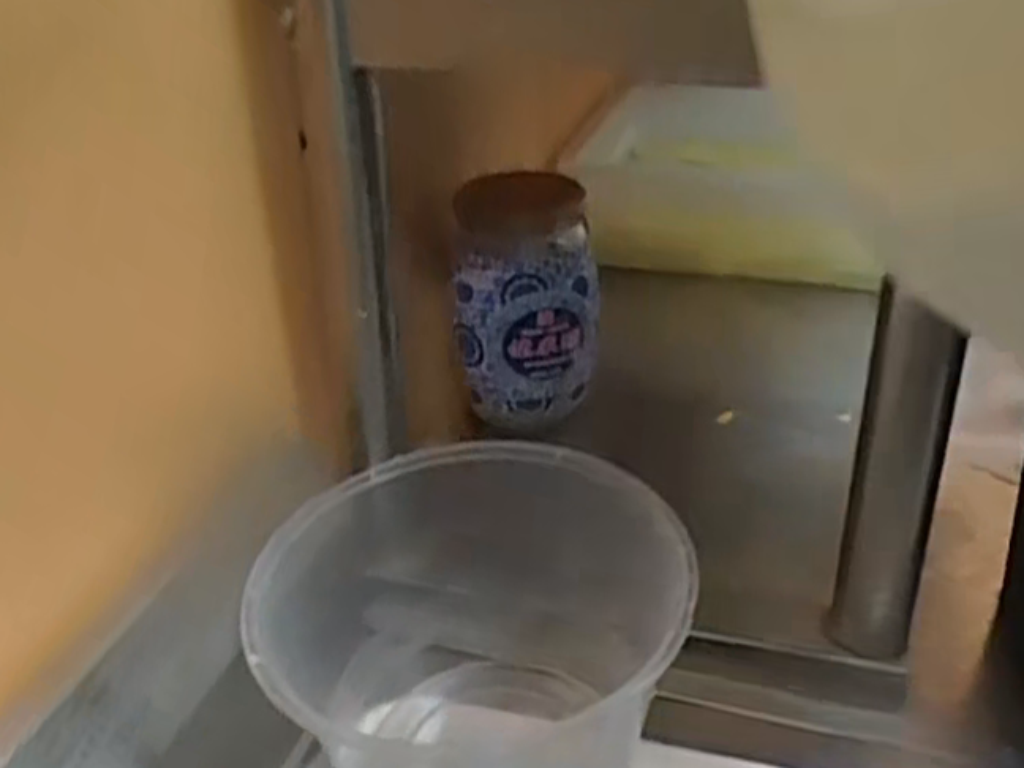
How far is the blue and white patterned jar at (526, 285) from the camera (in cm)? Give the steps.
Endpoints: (524, 170), (524, 431)
Physical size: about 17.9 cm
Size in pixels = 431 - 170 = 261 px
Focal length: about 1080 px
Depth = focal length * physical size / size in pixels = 1080 * 17.9 / 261 = 74.1 cm
